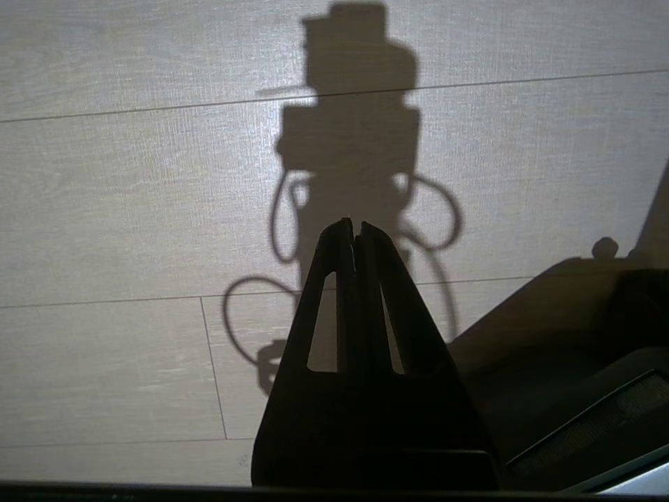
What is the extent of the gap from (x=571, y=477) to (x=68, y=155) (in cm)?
49.7

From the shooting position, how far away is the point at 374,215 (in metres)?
0.462

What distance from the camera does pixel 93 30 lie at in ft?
1.306

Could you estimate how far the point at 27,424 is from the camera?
54.9cm

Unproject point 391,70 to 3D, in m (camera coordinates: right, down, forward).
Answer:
(0.051, -0.164, 0.416)

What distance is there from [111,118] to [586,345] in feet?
1.813

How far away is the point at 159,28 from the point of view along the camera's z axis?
398mm

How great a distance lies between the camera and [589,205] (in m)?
0.463

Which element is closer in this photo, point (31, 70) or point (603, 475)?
point (603, 475)

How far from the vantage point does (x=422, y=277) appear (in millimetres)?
485

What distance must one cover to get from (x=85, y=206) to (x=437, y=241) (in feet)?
1.189

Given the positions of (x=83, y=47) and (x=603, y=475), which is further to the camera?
(x=83, y=47)

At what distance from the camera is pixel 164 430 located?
1.807 feet

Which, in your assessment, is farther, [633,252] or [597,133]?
[633,252]

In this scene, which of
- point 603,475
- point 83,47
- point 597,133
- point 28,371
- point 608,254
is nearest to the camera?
point 603,475

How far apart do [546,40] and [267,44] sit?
0.810ft

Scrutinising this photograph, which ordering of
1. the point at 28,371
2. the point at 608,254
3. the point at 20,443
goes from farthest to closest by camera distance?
the point at 20,443 → the point at 28,371 → the point at 608,254

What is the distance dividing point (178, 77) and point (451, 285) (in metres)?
0.341

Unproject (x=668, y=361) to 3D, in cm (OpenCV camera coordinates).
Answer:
(22.3, 7.4, 31.1)

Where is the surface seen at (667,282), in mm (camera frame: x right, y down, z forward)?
(305, 29, 427)

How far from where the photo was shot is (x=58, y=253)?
469 mm

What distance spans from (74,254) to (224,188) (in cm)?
18.1

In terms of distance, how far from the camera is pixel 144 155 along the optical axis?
43.6cm
